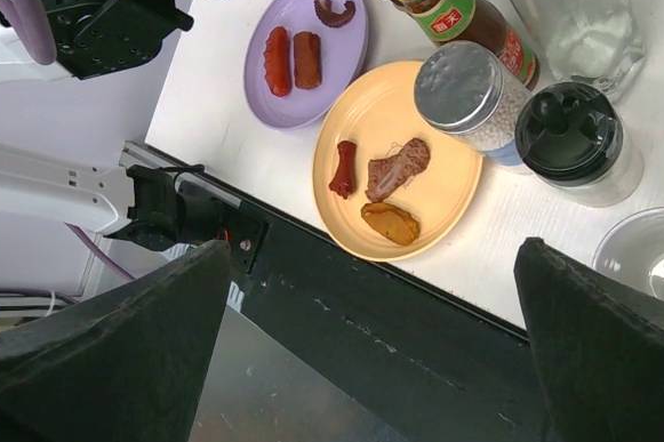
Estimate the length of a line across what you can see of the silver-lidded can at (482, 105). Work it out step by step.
Actual size ≈ 5.1 cm
Endpoints: (462, 140), (504, 68)
Size in the image = √((504 − 462)² + (140 − 68)²) = 83 px
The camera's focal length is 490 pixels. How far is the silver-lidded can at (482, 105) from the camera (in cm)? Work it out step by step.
Distance from the camera = focal length × actual size ÷ size in the image = 490 × 5.1 ÷ 83 = 30.1 cm
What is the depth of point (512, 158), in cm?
37.1
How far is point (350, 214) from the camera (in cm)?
51.9
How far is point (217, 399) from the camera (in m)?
0.609
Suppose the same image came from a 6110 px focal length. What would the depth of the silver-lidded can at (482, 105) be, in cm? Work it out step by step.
Distance from the camera = focal length × actual size ÷ size in the image = 6110 × 5.1 ÷ 83 = 375.4 cm
